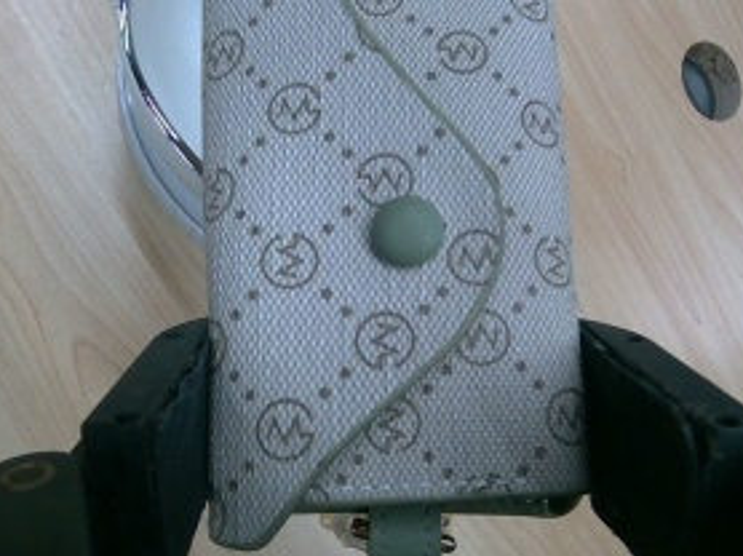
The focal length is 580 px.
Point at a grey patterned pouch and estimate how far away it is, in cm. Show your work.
Position in the image: (386, 252)
Edge pixels: (209, 274), (570, 266)
Size in the image = √((570 - 209)² + (274 - 266)²) = 361 px
True size ≈ 5.4 cm
Distance from the camera = focal length × true size / size in the image = 580 × 5.4 / 361 = 8.7 cm
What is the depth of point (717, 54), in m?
0.353
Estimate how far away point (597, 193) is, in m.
0.310
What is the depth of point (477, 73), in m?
0.090
